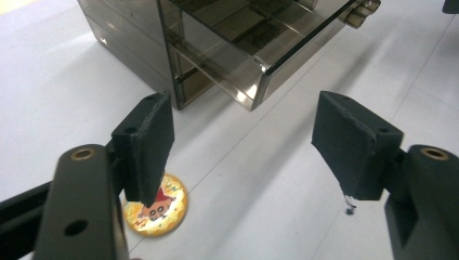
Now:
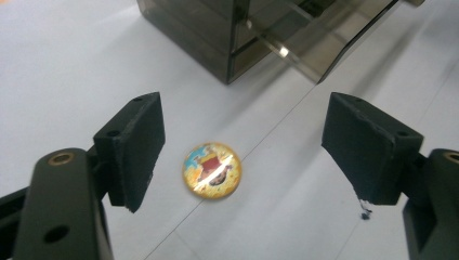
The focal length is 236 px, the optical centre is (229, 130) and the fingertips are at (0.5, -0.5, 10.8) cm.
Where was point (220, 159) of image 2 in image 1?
[164, 191]
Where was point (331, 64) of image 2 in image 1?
[258, 91]
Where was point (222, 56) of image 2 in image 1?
[167, 82]
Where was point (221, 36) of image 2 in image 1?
[161, 62]
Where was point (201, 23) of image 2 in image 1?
[144, 50]
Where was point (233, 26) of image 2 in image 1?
[169, 52]
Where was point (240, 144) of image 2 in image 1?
[189, 174]
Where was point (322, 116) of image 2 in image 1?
[278, 139]
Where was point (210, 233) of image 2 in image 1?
out of view
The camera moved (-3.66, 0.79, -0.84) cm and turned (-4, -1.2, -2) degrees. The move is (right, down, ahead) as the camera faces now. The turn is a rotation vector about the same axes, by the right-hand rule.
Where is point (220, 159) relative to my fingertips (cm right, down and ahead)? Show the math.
In image 1: (164, 191)
Lens distortion: small
With the camera's turn undone = (164, 191) rotated by (4, 1.2, 2) degrees = (168, 171)
Disparity in x = 168 − 220 = -52 px
Pixels from centre = 168 − 229 = -61 px
Depth = (focal length × move right − pixels from centre × move ahead) ÷ disparity = (236 × (-3.66) − (-61) × (-0.84)) ÷ (-52) = (-863.76 − 51.24) ÷ (-52) = -915 ÷ (-52) = 17.6 cm
Right of the camera = (x − centre x) × depth ÷ focal length = (220 − 229) × 17.6 ÷ 236 = -0.7 cm
Down from the camera = (y − centre y) × depth ÷ focal length = (159 − 130) × 17.6 ÷ 236 = 2.2 cm
From the fingertips = (right, down, depth) − fingertips = (-0.7, 2.2, 17.6) − (0.5, -0.5, 10.8) = (-1.2, 2.7, 6.8) cm
Between the fingers? no
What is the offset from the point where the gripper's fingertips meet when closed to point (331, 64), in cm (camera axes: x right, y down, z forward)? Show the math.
In image 1: (258, 91)
Lens distortion: small
With the camera's turn undone = (258, 91) rotated by (4, 1.2, 2) degrees = (265, 75)
Disparity in x = 265 − 331 = -66 px
Pixels from centre = 265 − 229 = 36 px
Depth = (focal length × move right − pixels from centre × move ahead) ÷ disparity = (236 × (-3.66) − 36 × (-0.84)) ÷ (-66) = (-863.76 − (-30.24)) ÷ (-66) = -833.52 ÷ (-66) = 12.6 cm
Right of the camera = (x − centre x) × depth ÷ focal length = (331 − 229) × 12.6 ÷ 236 = 5.4 cm
Down from the camera = (y − centre y) × depth ÷ focal length = (64 − 130) × 12.6 ÷ 236 = -3.5 cm
From the fingertips = (right, down, depth) − fingertips = (5.4, -3.5, 12.6) − (0.5, -0.5, 10.8) = (4.9, -3.0, 1.8) cm
Between the fingers? no
